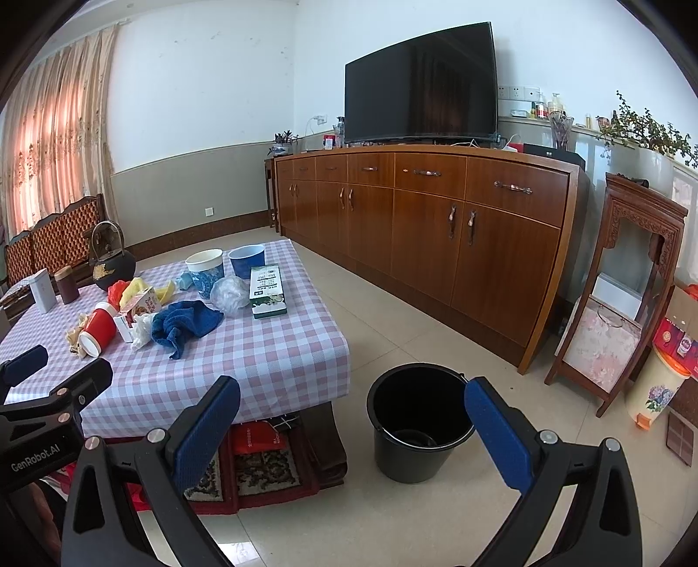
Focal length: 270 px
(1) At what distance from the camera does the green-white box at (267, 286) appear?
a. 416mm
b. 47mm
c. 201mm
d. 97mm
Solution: a
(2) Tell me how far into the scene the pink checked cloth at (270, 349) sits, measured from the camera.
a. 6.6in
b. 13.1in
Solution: b
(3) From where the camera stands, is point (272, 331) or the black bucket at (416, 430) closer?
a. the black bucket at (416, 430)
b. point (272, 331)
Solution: b
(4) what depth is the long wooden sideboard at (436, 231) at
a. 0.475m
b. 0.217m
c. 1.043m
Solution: c
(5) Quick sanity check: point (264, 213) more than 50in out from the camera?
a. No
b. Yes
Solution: b
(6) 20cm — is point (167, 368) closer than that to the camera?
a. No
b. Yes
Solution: a
